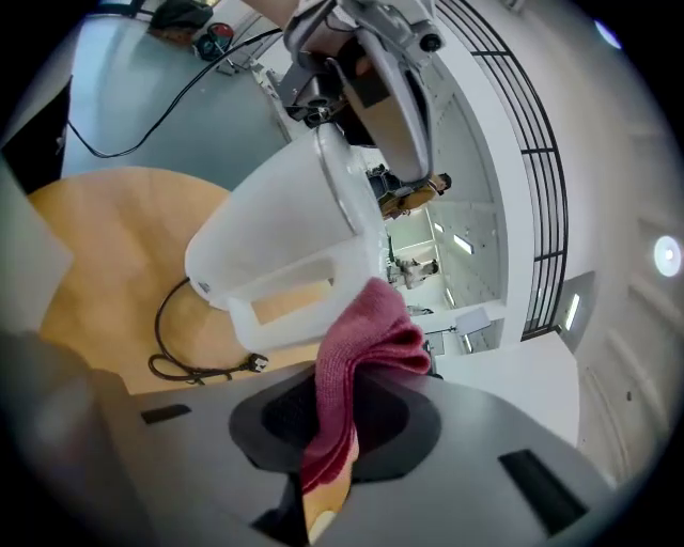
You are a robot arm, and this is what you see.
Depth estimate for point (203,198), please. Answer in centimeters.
21.7
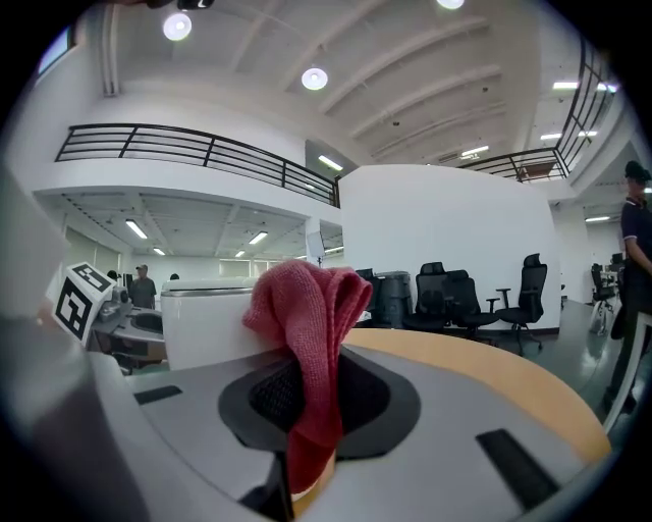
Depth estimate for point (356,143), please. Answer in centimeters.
499.9
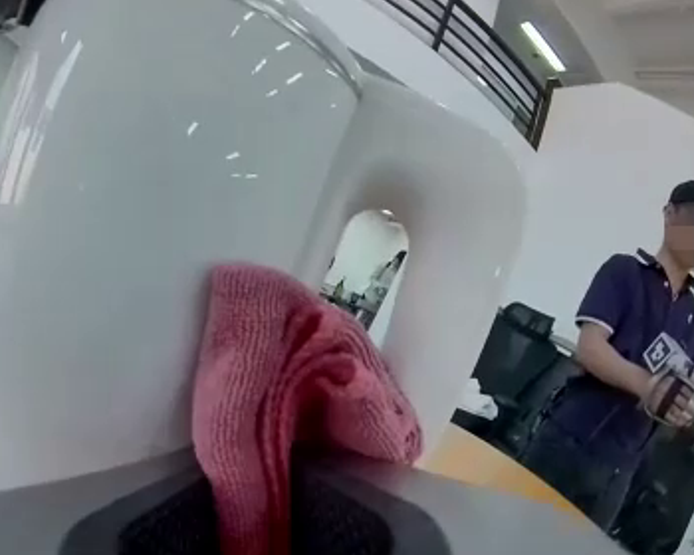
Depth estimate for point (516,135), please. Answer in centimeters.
296.4
